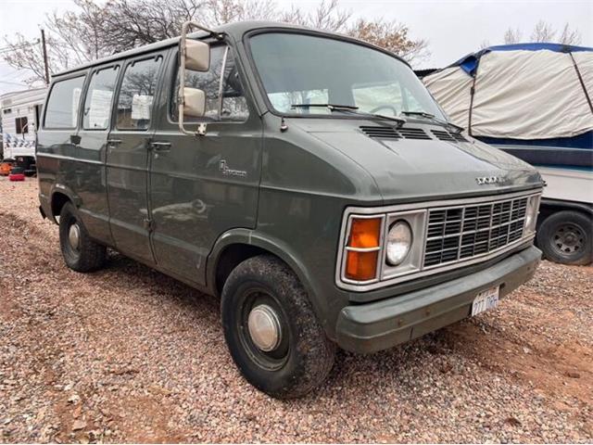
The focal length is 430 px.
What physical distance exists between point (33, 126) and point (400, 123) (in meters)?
17.1

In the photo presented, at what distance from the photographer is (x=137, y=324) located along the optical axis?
3697 millimetres

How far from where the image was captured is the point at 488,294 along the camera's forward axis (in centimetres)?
274

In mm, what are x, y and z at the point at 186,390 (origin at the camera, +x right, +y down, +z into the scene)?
(-704, 1078, 2783)

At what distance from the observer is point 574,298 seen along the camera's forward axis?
4.61 metres

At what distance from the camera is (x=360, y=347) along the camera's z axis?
2.18 metres

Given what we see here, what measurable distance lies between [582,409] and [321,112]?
8.06 ft

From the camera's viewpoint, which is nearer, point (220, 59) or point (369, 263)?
point (369, 263)

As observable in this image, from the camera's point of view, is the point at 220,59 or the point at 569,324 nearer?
the point at 220,59

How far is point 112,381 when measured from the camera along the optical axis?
9.40 feet

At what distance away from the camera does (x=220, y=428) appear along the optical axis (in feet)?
8.04

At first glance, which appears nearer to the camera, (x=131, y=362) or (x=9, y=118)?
(x=131, y=362)

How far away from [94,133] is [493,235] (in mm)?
3679

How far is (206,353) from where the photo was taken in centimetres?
323

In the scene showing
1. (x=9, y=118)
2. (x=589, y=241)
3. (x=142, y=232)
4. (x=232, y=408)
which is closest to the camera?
(x=232, y=408)

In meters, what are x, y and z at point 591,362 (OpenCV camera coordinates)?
(2.23, 1.06, 3.29)

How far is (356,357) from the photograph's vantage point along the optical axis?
3217mm

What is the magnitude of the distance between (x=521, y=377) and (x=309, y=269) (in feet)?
6.04

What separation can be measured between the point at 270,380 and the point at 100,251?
10.1 feet

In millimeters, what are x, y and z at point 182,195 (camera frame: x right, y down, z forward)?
(-827, -199, 3164)

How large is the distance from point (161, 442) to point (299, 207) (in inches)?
57.9

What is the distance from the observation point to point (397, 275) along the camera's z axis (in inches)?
89.1

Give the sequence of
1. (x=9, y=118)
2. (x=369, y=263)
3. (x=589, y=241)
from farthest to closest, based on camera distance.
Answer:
1. (x=9, y=118)
2. (x=589, y=241)
3. (x=369, y=263)
